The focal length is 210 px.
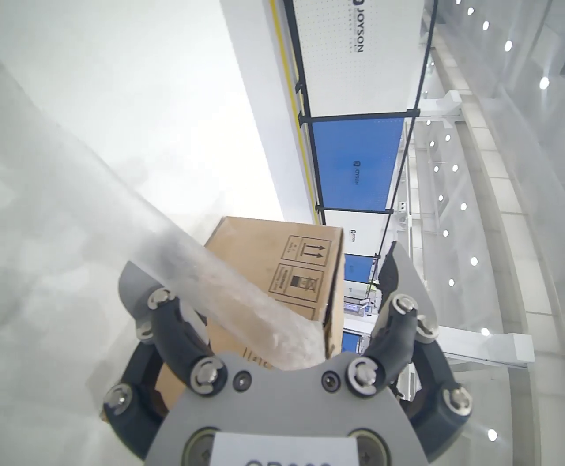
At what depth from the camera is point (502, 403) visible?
11.378 feet

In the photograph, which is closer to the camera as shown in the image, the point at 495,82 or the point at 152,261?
the point at 152,261

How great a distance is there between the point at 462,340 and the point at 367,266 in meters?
2.788

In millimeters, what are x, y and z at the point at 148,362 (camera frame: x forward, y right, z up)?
(74, -50, -47)

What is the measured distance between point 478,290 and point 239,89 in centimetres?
631.5

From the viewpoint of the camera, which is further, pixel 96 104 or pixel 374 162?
pixel 374 162

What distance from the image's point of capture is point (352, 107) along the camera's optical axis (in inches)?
80.02

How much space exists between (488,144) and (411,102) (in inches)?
178.87

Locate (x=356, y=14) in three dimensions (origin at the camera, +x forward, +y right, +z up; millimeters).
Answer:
(1463, 524, 1648)

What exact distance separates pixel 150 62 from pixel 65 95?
80 mm

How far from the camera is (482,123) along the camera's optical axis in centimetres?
462.6

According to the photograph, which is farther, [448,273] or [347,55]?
[448,273]

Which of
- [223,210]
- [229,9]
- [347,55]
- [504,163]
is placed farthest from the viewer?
[504,163]

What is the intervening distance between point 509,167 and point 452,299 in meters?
3.332

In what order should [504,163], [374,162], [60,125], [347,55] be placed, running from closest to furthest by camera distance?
[60,125], [347,55], [374,162], [504,163]

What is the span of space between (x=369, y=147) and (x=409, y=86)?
2.217 feet

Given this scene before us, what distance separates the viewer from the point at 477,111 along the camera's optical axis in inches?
183.92

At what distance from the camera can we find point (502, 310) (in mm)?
3941

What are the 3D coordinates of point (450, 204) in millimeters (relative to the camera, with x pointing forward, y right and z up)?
(5448, 4345, 760)

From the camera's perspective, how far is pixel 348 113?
82.32 inches

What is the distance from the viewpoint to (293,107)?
2.079m

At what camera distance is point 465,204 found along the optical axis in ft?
16.883

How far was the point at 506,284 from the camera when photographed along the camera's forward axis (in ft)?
12.954
